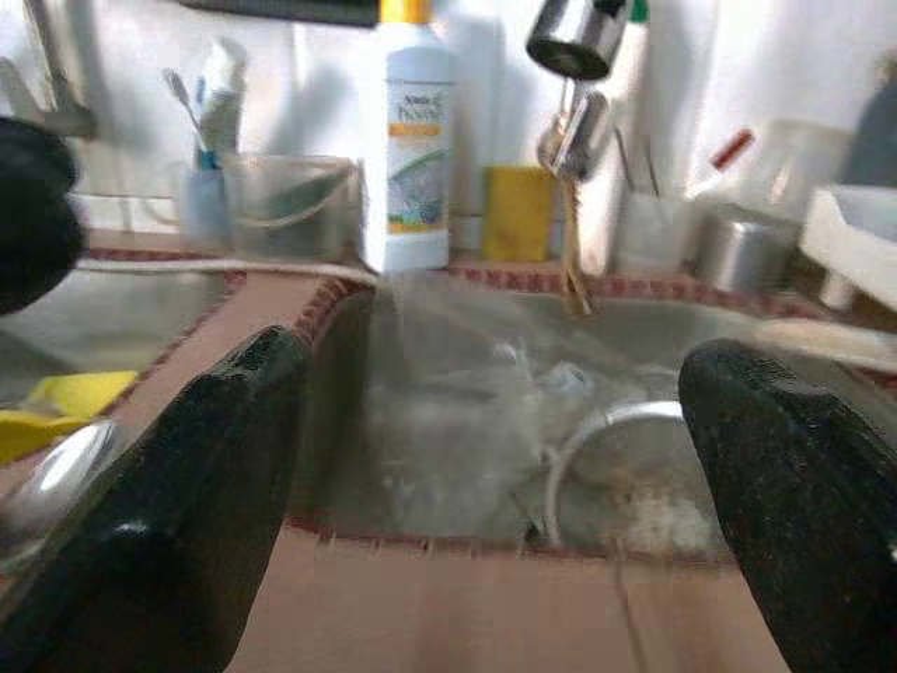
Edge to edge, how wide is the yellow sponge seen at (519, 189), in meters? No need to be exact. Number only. 0.06
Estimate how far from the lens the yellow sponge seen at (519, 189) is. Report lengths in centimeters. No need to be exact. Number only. 54
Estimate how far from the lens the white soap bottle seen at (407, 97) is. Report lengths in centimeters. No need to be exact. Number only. 45
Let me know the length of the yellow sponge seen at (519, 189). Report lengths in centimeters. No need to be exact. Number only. 9
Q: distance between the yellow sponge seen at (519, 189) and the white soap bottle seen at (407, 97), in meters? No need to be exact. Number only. 0.15
